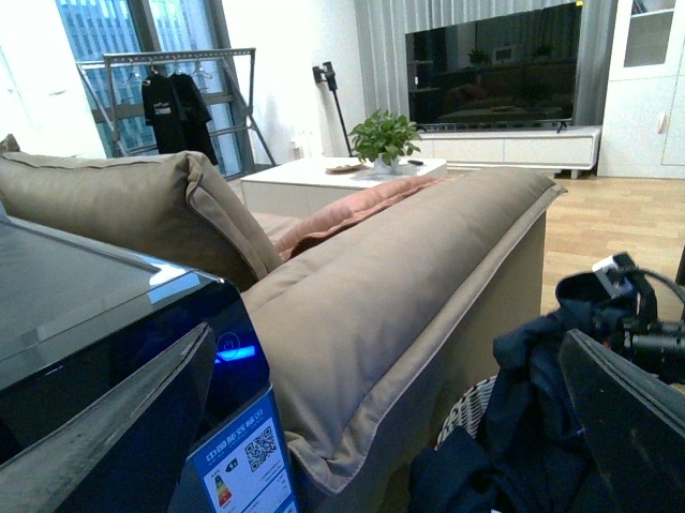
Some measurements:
The depth of the woven basket near (x=464, y=411) is 74.3 cm.
Measured in 3D, the distance from the spot at pixel (x=116, y=331) to the spot at pixel (x=177, y=157) is 43.4 cm.
The spot at pixel (x=177, y=157) sits deeper in the scene than the clothes near (x=525, y=427), by 17.8 cm.
For the spot at pixel (x=608, y=337) versus the beige sofa near (x=407, y=276), the deeper object is the beige sofa near (x=407, y=276).
